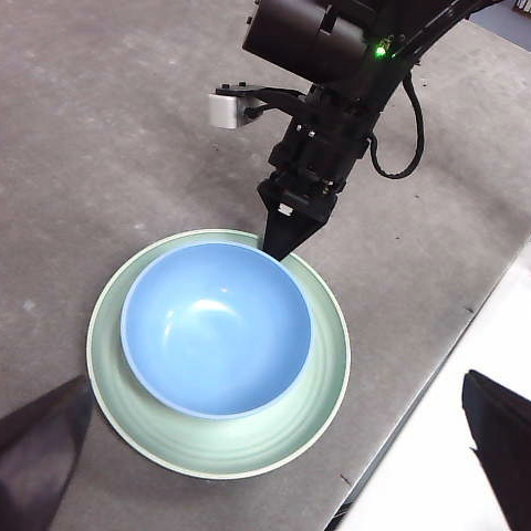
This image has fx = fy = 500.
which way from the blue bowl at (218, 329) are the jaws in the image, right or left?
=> right
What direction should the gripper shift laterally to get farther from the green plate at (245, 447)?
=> right
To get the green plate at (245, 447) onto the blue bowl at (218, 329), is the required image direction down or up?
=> up
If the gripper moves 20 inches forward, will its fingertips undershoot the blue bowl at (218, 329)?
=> no
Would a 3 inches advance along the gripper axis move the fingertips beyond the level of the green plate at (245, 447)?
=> no
